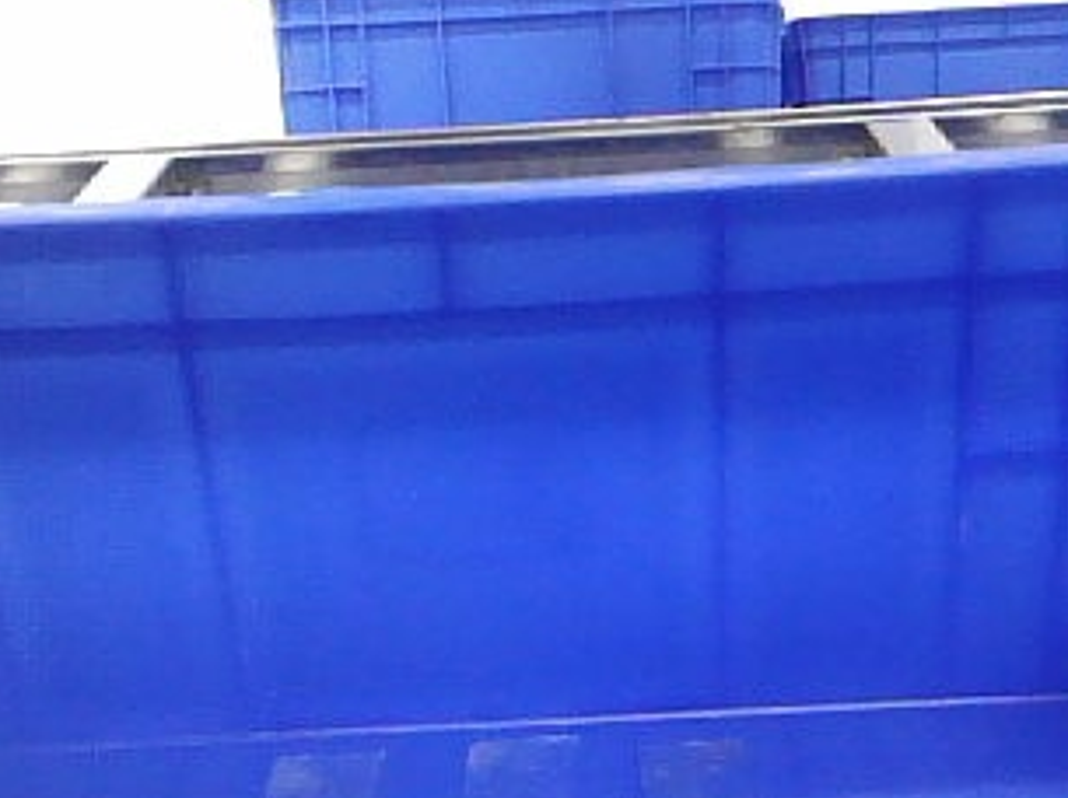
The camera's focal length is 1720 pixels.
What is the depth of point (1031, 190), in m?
0.435
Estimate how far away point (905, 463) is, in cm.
46.6
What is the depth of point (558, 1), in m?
1.481
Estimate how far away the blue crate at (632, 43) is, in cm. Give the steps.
Actual size ≈ 43.1 cm
Edges: (280, 62), (780, 35)
Size in pixels = √((780 - 280)² + (62 - 35)²) = 501 px
Distance = focal length · actual size / size in pixels = 1720 · 43.1 / 501 = 148.0 cm
